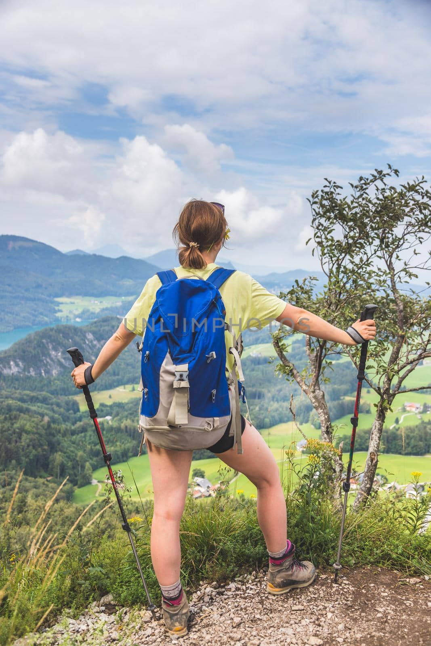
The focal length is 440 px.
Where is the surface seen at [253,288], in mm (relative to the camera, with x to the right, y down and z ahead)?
(202, -184, 2391)

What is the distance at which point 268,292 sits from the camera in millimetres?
2395

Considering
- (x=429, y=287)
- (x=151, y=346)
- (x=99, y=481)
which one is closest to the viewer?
(x=151, y=346)

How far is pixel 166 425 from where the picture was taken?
6.91 feet

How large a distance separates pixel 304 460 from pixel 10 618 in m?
2.20

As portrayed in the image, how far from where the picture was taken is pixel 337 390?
6253cm

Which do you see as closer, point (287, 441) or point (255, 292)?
point (255, 292)

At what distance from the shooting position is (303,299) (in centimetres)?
592

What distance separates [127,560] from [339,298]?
13.7 feet

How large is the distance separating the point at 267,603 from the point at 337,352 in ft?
11.6

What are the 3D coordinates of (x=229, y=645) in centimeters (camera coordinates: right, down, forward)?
(7, 167, 230)

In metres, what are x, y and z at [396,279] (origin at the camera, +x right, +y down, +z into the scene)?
(2.45, -0.59, 6.00)

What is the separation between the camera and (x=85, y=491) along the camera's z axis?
5844 centimetres

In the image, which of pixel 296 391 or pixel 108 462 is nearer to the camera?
pixel 108 462

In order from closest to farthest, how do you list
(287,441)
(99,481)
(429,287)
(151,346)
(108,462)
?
(151,346), (108,462), (287,441), (429,287), (99,481)

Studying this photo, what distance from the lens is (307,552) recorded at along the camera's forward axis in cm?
301

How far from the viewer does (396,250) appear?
602 centimetres

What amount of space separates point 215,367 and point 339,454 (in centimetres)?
209

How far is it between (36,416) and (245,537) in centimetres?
8260

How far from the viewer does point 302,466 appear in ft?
11.8

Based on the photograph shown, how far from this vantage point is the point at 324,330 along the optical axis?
2422 mm

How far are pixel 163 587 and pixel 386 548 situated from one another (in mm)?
1589
